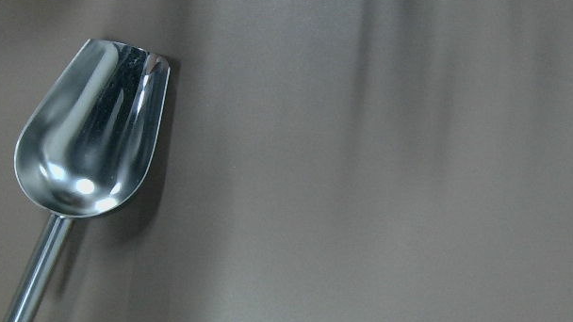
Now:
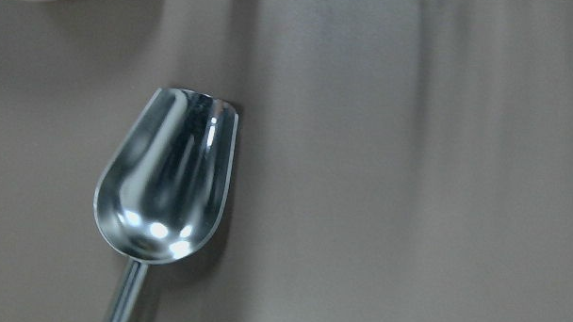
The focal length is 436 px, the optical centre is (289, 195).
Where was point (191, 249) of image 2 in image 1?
[116, 205]
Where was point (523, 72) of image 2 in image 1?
[465, 35]
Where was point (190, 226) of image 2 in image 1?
[118, 182]
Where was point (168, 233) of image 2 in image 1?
[95, 189]
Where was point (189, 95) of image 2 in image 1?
[121, 48]
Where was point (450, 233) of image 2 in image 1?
[387, 195]
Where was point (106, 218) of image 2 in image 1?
[28, 172]
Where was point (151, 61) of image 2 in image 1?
[83, 12]
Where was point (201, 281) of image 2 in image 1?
[133, 240]
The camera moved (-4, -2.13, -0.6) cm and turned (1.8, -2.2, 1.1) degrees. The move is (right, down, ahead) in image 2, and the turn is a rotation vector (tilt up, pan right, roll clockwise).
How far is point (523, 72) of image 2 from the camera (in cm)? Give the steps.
Match in image 1: (465, 35)
Lens distortion: small
Corrected for the turn = (465, 35) rotated by (-1.8, 2.2, -1.1) degrees = (480, 44)
Parallax in x = 480 - 523 = -43 px
Pixels from centre = 480 - 289 = 191 px
Depth = (focal length × move right - pixels from centre × move ahead) / parallax = (436 × (-4) - 191 × (-0.6)) / (-43) = (-1744 - (-114.6)) / (-43) = -1629.4 / (-43) = 37.9 cm
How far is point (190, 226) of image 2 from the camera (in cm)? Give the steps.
Match in image 1: (118, 182)
Lens distortion: small
Corrected for the turn = (118, 182) rotated by (-1.8, 2.2, -1.1) degrees = (137, 199)
Parallax in x = 137 - 190 = -53 px
Pixels from centre = 137 - 289 = -152 px
Depth = (focal length × move right - pixels from centre × move ahead) / parallax = (436 × (-4) - (-152) × (-0.6)) / (-53) = (-1744 - 91.2) / (-53) = -1835.2 / (-53) = 34.6 cm
